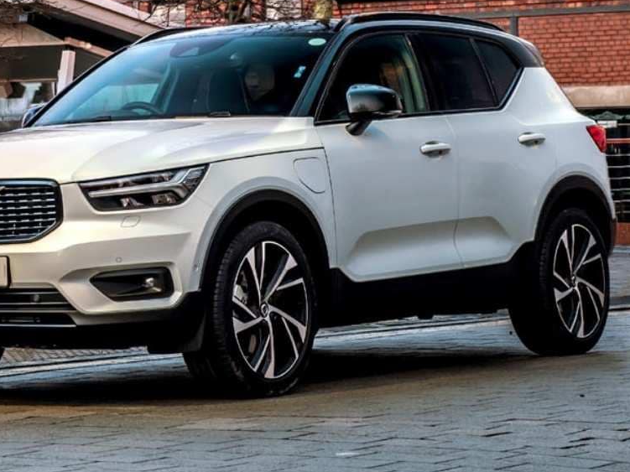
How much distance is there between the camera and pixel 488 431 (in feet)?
23.7

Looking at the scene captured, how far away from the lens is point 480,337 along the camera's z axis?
39.8 feet

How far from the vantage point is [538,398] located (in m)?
8.34

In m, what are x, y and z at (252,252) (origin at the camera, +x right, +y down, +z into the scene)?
(-0.27, 0.07, 8.35)

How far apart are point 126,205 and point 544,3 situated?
2791 cm

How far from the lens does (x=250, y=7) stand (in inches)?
904

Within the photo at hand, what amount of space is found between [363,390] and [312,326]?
43cm

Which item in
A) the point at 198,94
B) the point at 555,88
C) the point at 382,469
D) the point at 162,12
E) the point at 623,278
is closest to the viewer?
the point at 382,469

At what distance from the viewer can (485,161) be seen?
986 centimetres

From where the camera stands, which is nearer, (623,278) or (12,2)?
(623,278)

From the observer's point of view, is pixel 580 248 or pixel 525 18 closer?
pixel 580 248

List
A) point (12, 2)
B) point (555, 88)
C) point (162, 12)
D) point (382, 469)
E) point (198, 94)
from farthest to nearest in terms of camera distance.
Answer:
1. point (162, 12)
2. point (12, 2)
3. point (555, 88)
4. point (198, 94)
5. point (382, 469)

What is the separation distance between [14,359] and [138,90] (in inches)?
89.8

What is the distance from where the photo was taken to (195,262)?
8.09 metres

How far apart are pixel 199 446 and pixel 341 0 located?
1161 inches

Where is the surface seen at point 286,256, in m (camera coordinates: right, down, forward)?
(-0.13, 0.09, 8.52)

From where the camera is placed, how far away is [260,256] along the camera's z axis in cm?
840

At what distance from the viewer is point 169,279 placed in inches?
316

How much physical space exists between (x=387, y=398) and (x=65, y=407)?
143 cm

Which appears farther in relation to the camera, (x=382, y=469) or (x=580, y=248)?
(x=580, y=248)

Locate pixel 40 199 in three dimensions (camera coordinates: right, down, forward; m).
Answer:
(-1.17, -0.15, 8.02)

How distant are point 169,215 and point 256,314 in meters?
0.65

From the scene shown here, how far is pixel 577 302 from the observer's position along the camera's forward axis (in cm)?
1054
